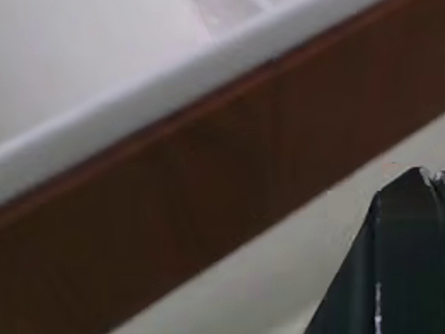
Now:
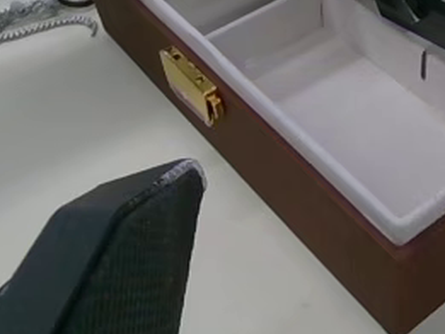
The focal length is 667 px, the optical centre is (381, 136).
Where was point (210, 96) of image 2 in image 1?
out of view
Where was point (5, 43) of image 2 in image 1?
out of view
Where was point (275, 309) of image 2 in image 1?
out of view
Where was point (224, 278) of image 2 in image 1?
out of view
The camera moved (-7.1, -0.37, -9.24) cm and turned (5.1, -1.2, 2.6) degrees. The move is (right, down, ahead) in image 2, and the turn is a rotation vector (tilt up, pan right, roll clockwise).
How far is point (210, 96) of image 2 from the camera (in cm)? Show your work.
In image 1: out of view, so can't triangulate
Estimated depth ≈ 24.0 cm
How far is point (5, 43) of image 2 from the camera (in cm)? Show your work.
In image 1: out of view, so can't triangulate
Estimated depth ≈ 33.2 cm
